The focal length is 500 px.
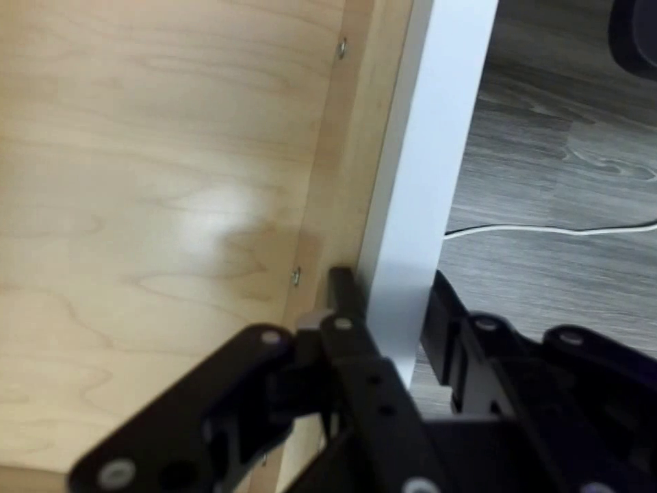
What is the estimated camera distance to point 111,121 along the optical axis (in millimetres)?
207

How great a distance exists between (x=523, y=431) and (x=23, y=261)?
0.694ft

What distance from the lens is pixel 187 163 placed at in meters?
0.216

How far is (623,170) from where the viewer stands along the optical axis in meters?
1.071

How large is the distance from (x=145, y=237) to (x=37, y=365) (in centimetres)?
8.1

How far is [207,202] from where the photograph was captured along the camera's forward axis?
0.220m

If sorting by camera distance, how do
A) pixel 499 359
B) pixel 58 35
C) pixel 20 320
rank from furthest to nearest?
pixel 20 320
pixel 58 35
pixel 499 359

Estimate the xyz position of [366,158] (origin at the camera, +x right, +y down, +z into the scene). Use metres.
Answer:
(0.012, -0.028, 0.159)

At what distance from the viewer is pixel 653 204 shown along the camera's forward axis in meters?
1.092

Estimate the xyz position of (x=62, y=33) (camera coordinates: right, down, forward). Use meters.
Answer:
(-0.108, -0.086, 0.196)

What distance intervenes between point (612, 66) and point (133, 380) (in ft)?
3.654

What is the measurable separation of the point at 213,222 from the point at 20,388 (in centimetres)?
12.2

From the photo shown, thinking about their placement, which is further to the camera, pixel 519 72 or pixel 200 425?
pixel 519 72

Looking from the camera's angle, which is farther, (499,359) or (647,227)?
(647,227)

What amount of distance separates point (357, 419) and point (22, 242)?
7.49 inches

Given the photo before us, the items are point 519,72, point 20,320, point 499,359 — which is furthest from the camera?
point 519,72

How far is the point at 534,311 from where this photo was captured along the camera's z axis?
108.0 cm

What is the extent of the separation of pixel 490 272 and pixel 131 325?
0.924 m

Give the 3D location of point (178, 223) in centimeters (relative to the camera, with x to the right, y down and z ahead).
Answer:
(-6.7, -1.0, 22.0)

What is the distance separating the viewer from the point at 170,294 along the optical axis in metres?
0.227

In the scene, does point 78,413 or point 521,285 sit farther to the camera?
point 521,285

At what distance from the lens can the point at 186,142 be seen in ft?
0.703

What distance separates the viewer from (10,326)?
8.65 inches
